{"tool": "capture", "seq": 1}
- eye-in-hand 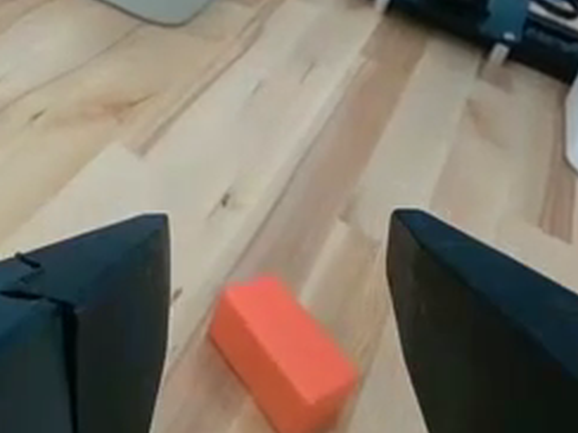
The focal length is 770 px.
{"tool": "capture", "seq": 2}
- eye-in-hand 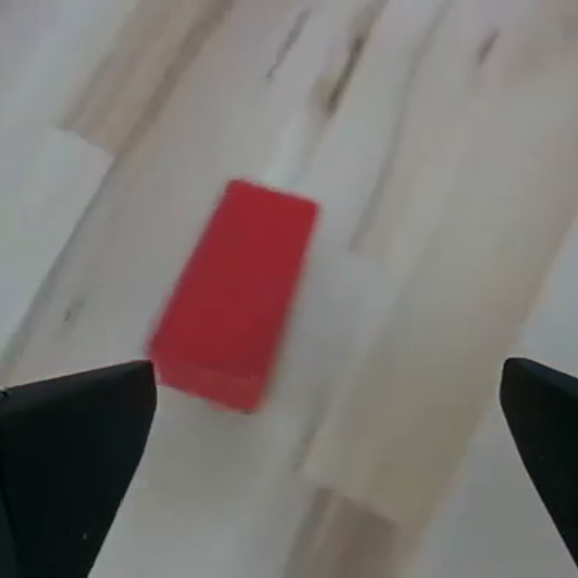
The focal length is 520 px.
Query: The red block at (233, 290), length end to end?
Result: 6.1 centimetres end to end.
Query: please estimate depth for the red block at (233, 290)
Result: 13.4 centimetres or so.
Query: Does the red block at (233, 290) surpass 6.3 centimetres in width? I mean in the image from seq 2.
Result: No.
